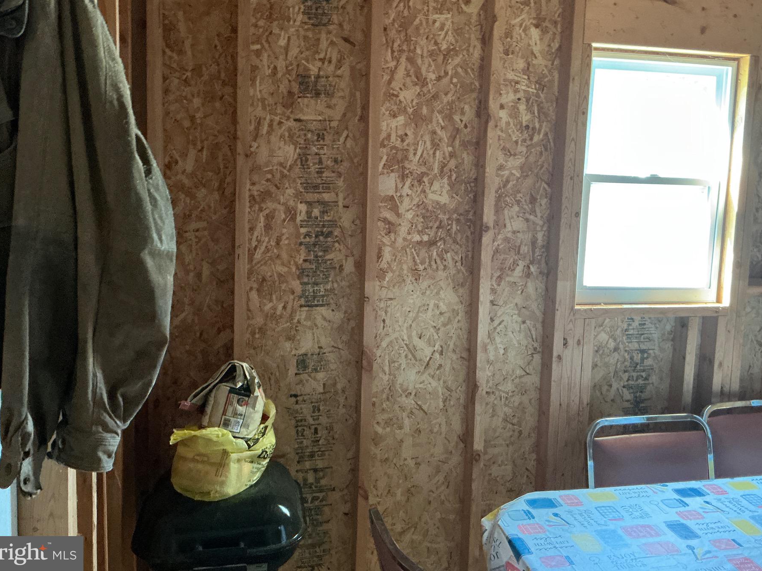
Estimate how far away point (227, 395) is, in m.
1.888
